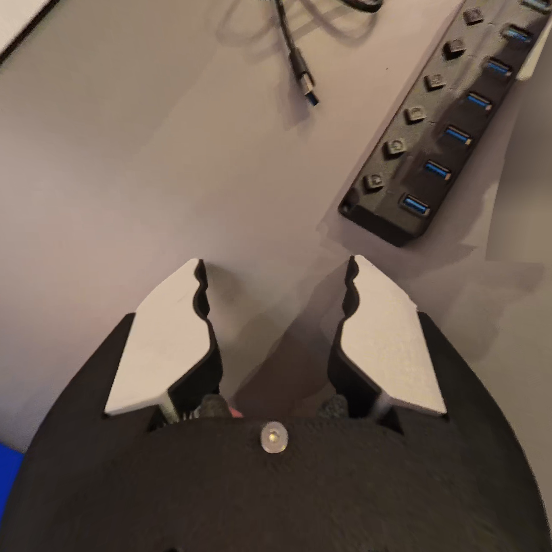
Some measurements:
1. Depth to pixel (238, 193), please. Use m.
0.148 meters.
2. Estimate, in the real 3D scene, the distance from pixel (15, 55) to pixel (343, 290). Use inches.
10.8 inches.
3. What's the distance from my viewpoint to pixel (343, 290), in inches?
5.5 inches.
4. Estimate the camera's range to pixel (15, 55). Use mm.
160 millimeters.
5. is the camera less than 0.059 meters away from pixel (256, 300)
Nope.
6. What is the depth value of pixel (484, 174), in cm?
14.2 centimeters.
